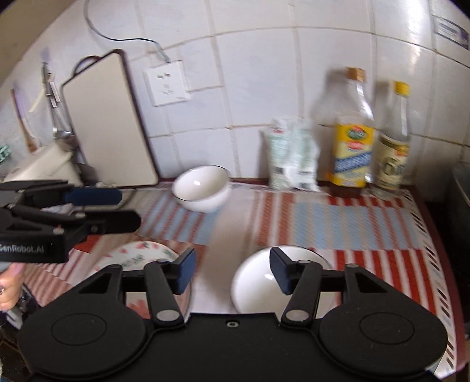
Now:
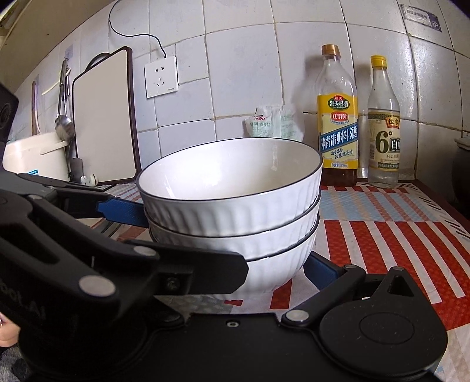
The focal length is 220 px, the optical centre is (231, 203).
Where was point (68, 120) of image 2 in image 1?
[68, 133]
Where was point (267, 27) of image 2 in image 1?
[285, 32]
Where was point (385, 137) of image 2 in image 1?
[392, 163]
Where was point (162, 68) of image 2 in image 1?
[167, 75]
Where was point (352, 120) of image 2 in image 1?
[366, 149]
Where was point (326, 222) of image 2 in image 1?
[335, 252]
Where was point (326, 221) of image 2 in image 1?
[334, 251]
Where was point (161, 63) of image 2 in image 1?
[165, 69]
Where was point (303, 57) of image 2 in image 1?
[324, 70]
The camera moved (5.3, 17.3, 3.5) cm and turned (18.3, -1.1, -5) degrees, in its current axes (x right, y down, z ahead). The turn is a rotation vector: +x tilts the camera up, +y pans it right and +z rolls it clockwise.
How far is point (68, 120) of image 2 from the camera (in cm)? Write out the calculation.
Match in image 1: (68, 133)
Lens distortion: too large to triangulate
Estimated depth: about 48.8 cm
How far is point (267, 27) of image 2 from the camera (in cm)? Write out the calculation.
Match in image 1: (285, 32)
Lens distortion: too large to triangulate
Estimated depth: about 33.8 cm
